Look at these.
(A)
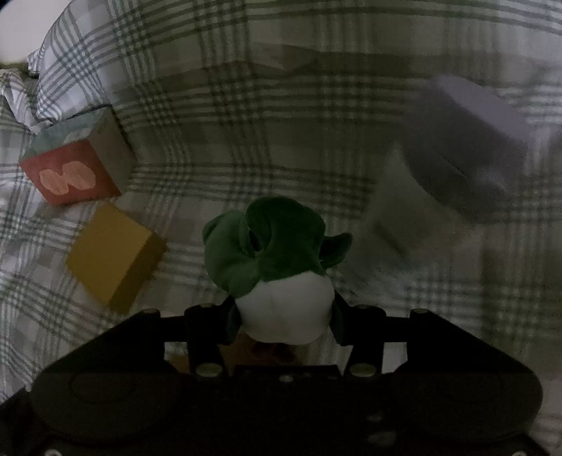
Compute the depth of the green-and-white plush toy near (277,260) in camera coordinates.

10.8 cm

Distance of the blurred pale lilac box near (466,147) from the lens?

7.3 cm

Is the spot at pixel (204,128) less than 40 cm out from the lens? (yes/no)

Yes

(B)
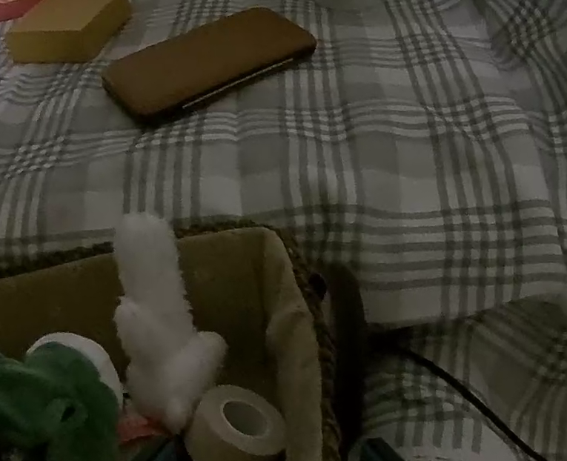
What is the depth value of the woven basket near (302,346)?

25.8 cm

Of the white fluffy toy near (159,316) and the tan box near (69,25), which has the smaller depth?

The white fluffy toy

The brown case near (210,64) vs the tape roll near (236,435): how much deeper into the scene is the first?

14.1 cm

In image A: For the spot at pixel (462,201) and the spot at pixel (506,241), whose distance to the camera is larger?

The spot at pixel (506,241)

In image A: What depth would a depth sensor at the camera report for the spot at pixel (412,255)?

13.6 cm

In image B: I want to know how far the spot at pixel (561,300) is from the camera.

30.0 cm

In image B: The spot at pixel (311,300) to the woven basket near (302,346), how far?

2.3 cm

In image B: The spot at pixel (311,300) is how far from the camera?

26.5 cm

